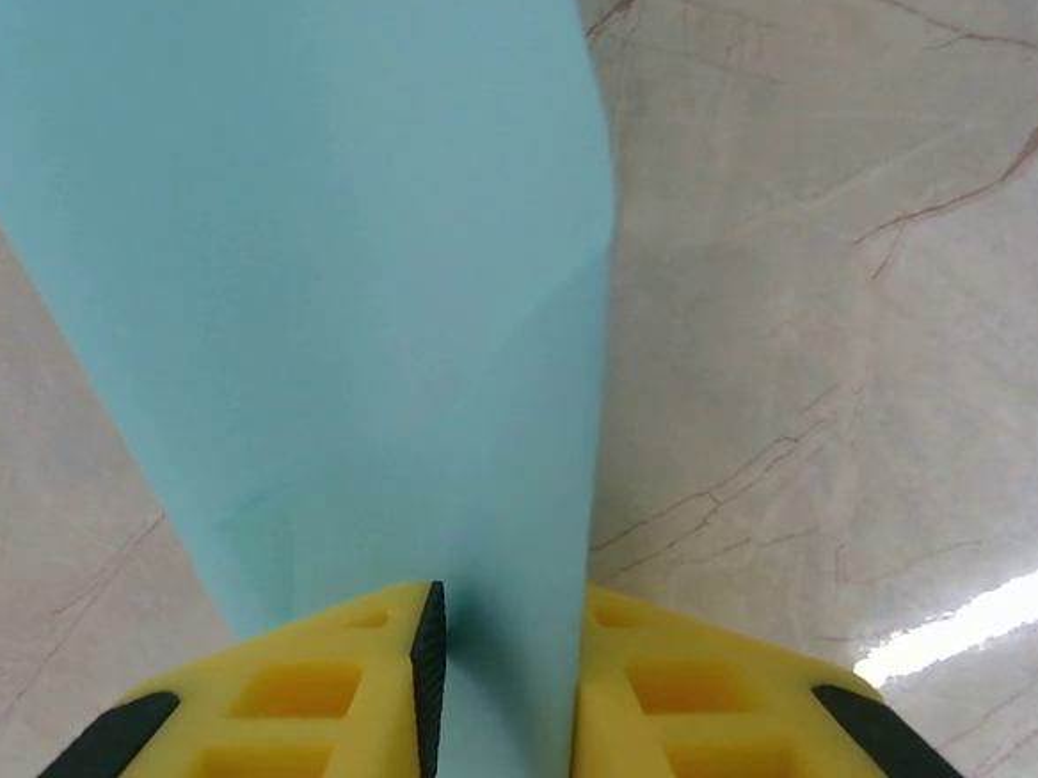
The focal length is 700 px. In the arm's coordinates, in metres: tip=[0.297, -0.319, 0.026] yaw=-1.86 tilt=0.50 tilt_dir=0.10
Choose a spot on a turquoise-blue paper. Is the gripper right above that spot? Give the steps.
Turquoise-blue paper: pixel (288, 164)
Spot straight below the gripper: (496, 609)
Error right in the image ≈ -0.032 m
Error up in the image ≈ 0.065 m
Image right, in the arm's axes = (cos(yaw), sin(yaw)) = (cos(-1.86), sin(-1.86)) = (-0.285, -0.958)
Image up, in the arm's axes = (-sin(yaw), cos(yaw)) = (0.958, -0.285)
Move = error right * image right + error up * image up = -0.032 * (-0.285, -0.958) + 0.065 * (0.958, -0.285) = (0.071, 0.012) m
Target = tip + move = (0.297, -0.319) + (0.071, 0.012) = (0.368, -0.307) m
Distance to move = sqrt(0.071^2 + 0.012^2) = 0.072 m
Lined up (within 0.02 m)? 0.072 >= 0.02, so no
